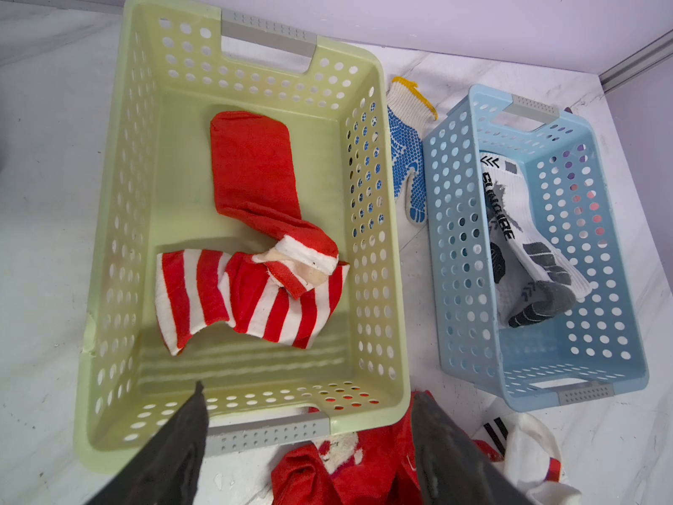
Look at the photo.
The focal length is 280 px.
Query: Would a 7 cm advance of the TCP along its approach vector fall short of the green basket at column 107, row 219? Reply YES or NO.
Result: YES
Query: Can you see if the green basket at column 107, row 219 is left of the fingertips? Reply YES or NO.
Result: YES
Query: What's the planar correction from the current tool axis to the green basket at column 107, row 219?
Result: left: 12.5 cm, up: 2.5 cm
